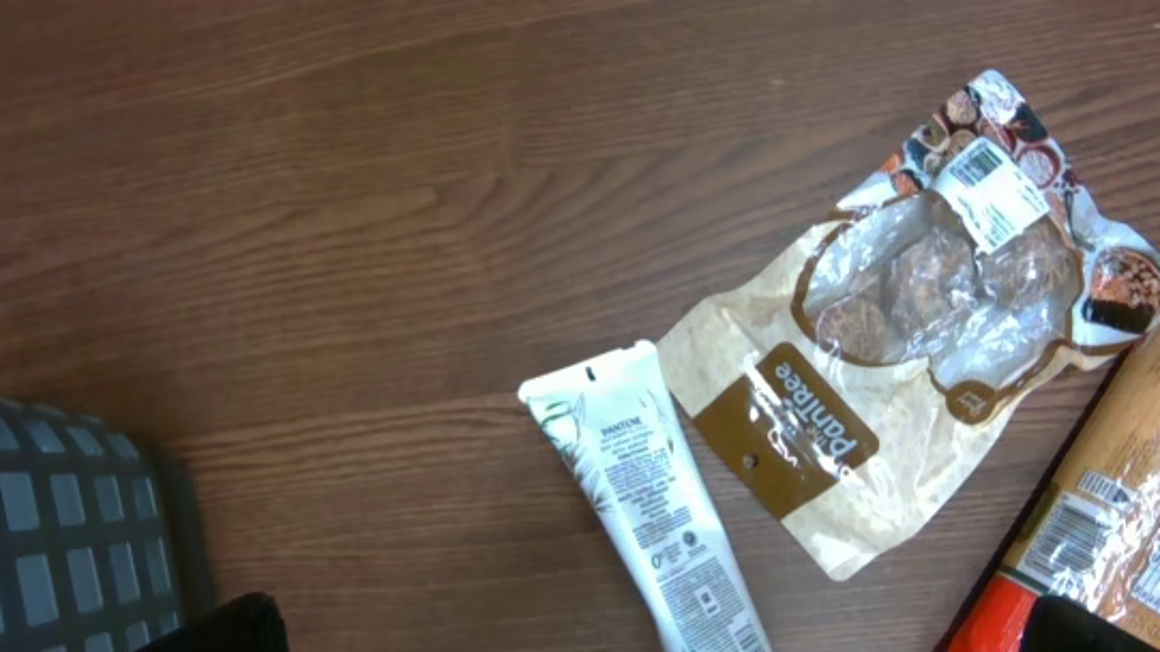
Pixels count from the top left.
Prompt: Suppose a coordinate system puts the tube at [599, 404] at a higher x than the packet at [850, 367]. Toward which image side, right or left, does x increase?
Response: left

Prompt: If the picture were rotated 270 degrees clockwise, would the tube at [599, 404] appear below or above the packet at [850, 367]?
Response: below

